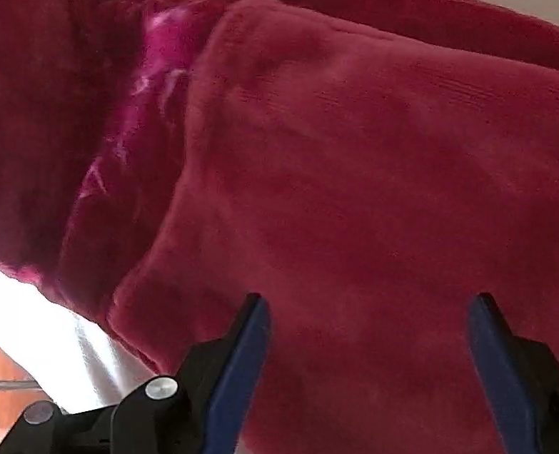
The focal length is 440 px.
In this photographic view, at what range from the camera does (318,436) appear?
0.169m

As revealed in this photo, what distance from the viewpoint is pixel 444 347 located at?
14.8cm

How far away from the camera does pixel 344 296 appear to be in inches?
6.57

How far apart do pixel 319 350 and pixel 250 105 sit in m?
0.103

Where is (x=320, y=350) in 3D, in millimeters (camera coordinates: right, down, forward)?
(15, 49, 171)

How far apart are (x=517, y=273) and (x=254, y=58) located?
0.438 feet

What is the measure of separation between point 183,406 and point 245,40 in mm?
148

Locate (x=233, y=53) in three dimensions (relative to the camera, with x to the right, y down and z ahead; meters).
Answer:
(-0.022, -0.073, 0.180)

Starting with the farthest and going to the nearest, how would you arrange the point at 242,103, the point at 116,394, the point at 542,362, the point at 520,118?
the point at 116,394 → the point at 242,103 → the point at 520,118 → the point at 542,362

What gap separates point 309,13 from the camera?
16.9 centimetres

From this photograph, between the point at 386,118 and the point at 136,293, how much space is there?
0.472 ft

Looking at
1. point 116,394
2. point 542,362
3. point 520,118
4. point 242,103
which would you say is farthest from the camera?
point 116,394

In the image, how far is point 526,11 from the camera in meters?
0.177

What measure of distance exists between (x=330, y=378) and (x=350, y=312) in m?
0.029

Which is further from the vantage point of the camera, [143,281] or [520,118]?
[143,281]

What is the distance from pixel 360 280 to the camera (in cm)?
16.4

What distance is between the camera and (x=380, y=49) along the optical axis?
0.505ft

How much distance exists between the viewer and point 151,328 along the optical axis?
0.207 meters

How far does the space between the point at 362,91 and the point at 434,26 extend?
0.058 metres

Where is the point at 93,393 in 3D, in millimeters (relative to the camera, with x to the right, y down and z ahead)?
(-156, 134, 321)

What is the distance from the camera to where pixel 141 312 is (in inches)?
8.23

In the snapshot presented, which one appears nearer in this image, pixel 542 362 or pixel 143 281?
pixel 542 362

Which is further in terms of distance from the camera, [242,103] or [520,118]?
[242,103]
